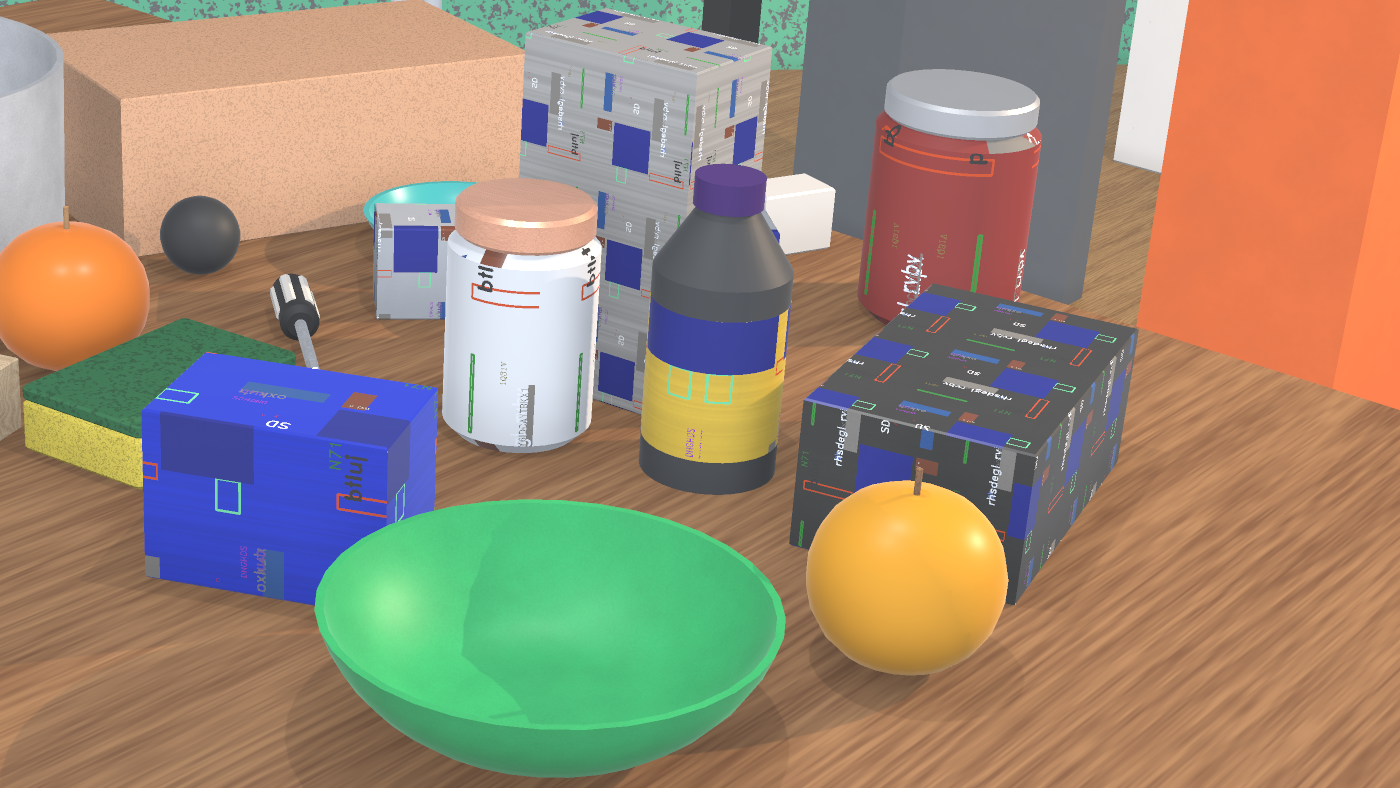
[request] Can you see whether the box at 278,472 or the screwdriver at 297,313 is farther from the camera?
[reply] the screwdriver
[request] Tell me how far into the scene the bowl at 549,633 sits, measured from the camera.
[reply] 85 cm
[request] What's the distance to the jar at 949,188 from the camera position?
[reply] 113 cm
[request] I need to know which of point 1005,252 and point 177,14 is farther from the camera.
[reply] point 177,14
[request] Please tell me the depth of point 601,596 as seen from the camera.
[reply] 86 cm
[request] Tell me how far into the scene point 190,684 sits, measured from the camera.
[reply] 81 cm
